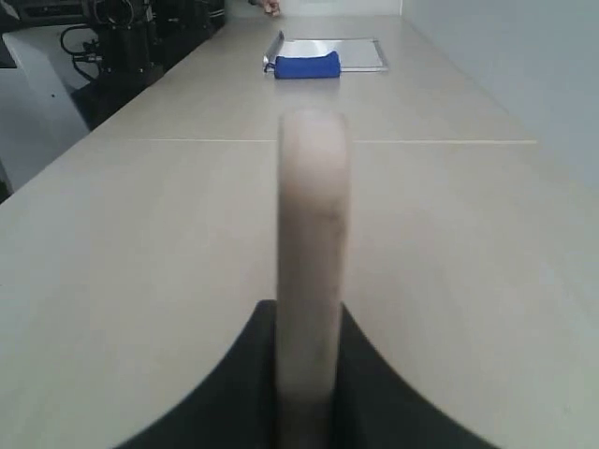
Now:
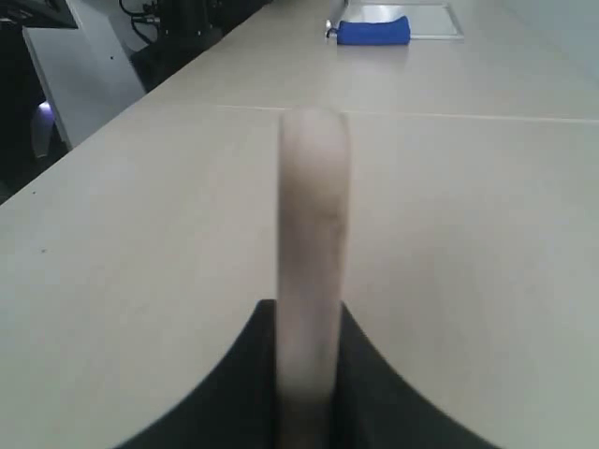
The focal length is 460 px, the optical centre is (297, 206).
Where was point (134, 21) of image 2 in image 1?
[75, 60]
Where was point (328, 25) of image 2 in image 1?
[266, 60]
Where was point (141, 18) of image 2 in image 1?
[83, 57]
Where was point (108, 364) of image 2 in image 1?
[73, 379]
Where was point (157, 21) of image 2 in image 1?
[99, 59]
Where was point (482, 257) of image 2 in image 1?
[404, 260]
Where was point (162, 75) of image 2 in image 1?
[105, 111]
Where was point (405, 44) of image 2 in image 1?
[337, 77]
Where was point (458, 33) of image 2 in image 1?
[383, 65]
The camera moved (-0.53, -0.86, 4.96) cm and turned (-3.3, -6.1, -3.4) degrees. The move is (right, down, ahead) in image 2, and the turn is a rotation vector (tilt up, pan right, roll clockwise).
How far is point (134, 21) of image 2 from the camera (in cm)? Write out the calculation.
Match in image 1: (75, 60)
Lens distortion: small
Corrected for the turn = (75, 60) rotated by (3.3, 6.1, 3.4) degrees = (138, 26)
Shift in y = 26 - 21 = 5 px, too small to triangulate
Depth by eye ≈ 103.8 cm
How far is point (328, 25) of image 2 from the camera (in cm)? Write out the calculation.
Match in image 1: (266, 60)
Lens distortion: small
Corrected for the turn = (266, 60) rotated by (3.3, 6.1, 3.4) degrees = (325, 30)
Shift in y = 30 - 25 = 5 px, too small to triangulate
Depth by eye ≈ 104.5 cm
